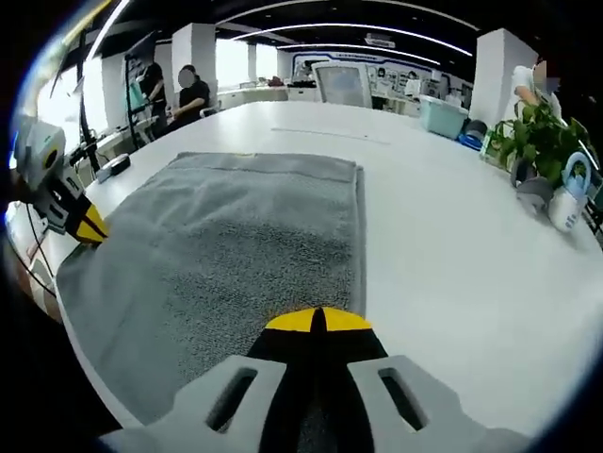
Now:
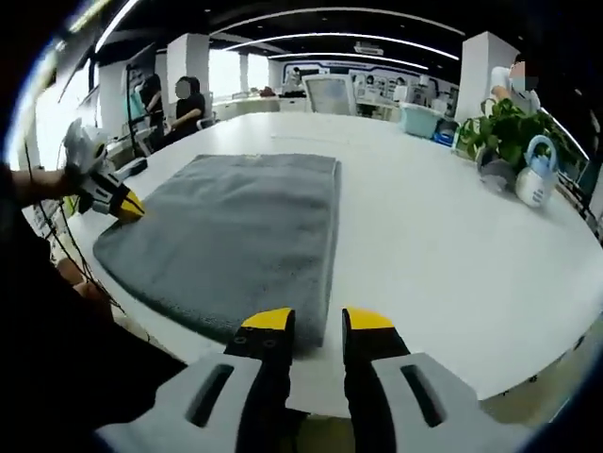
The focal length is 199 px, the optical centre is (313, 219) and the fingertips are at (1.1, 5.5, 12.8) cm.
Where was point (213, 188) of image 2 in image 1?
[186, 204]
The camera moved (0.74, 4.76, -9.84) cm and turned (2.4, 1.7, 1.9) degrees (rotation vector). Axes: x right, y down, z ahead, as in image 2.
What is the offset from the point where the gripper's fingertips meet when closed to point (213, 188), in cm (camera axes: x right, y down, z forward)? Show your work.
In image 1: (186, 204)
Lens distortion: too large to triangulate
Depth ~ 28.9 cm
Right of the camera ~ -16.1 cm
Down from the camera ~ -5.0 cm
From the fingertips = (right, down, depth) - fingertips = (-16.1, -5.0, 28.9) - (1.1, 5.5, 12.8) = (-17.2, -10.5, 16.1) cm
Would the fingertips close on that exact spot? no
